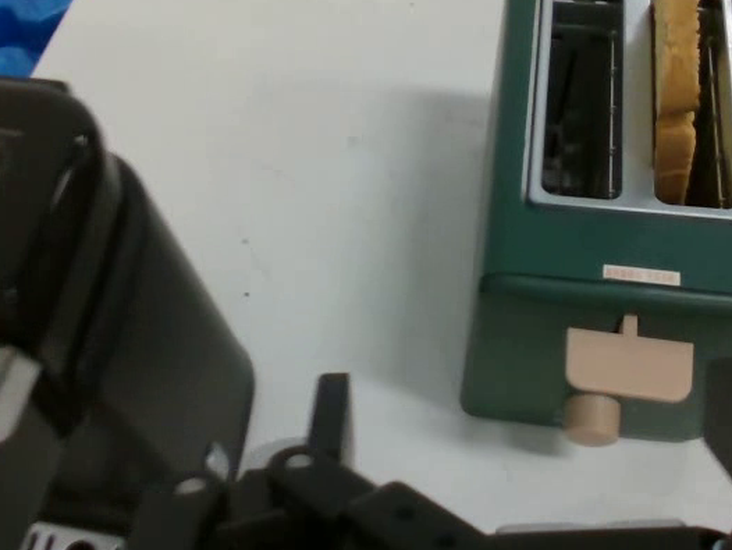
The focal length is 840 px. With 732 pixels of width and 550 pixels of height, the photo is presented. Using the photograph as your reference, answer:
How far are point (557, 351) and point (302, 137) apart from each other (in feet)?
0.926

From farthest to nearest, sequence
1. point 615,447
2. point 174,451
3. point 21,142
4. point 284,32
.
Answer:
1. point 284,32
2. point 615,447
3. point 174,451
4. point 21,142

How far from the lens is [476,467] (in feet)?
1.505

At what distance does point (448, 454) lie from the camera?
1.521ft

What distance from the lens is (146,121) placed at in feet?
1.994

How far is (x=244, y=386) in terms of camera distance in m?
0.464

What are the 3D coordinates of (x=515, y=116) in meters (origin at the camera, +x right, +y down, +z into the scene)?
(0.069, -0.073, 0.388)

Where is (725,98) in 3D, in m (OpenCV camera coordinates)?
(0.163, -0.080, 0.384)

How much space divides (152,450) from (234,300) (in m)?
0.186

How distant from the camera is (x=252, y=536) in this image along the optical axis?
129mm

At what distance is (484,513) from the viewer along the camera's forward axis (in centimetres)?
44.6

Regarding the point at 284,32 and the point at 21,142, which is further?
the point at 284,32

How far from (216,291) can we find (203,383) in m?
0.138

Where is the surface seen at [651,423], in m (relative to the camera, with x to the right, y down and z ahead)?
(0.149, 0.078, 0.436)

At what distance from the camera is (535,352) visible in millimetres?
383

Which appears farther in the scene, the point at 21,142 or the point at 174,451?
the point at 174,451

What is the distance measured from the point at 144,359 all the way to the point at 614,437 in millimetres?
227

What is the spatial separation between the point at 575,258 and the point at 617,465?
0.167 meters

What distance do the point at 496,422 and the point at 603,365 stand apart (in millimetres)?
150

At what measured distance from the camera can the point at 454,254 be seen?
1.746 ft

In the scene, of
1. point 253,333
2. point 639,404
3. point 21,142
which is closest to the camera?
point 21,142

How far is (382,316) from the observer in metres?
0.512

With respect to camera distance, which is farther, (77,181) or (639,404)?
(639,404)
